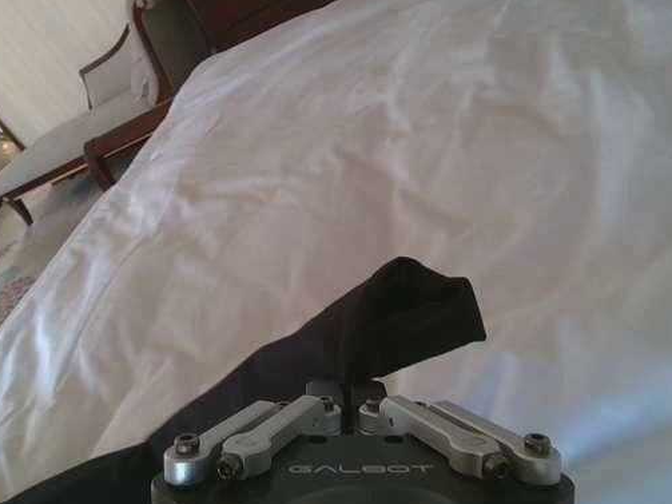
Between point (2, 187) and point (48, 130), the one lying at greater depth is point (48, 130).
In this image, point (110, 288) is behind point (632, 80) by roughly 158 mm.
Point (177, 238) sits 720 mm from the camera.
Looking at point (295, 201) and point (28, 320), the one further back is point (28, 320).
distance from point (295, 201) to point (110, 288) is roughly 274 mm
